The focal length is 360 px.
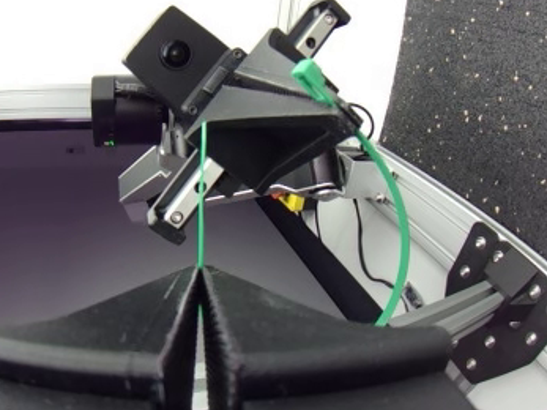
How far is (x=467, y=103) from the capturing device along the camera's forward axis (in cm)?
38.7

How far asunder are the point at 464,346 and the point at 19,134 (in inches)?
116.34

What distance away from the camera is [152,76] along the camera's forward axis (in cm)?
17.8

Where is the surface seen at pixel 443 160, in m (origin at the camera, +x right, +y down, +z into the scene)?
(0.227, -0.054, 0.433)

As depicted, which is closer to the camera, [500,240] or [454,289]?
[500,240]

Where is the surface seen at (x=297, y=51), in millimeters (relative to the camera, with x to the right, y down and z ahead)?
(14, -75, 166)

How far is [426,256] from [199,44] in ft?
1.40

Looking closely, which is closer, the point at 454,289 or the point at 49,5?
the point at 454,289

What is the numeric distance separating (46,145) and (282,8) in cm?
246.2

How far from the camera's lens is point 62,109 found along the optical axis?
61.6cm

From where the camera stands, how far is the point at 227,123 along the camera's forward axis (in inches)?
5.69

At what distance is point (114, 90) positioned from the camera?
0.722 feet

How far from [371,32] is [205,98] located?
0.47 meters

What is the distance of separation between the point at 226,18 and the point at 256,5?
0.08m

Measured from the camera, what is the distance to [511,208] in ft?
1.13

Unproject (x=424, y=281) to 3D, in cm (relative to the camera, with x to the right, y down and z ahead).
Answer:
(22.2, 11.1, 48.1)

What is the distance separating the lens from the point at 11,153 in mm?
2275

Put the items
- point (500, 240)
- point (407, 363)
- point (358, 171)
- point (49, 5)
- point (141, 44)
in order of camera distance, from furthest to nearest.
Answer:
point (49, 5) → point (358, 171) → point (500, 240) → point (141, 44) → point (407, 363)

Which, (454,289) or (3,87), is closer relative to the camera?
(454,289)

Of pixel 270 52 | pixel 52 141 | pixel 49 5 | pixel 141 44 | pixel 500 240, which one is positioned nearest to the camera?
pixel 270 52

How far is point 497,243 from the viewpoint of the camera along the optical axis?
335mm

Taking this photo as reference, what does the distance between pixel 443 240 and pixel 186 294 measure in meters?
0.41

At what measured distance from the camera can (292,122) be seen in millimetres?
119
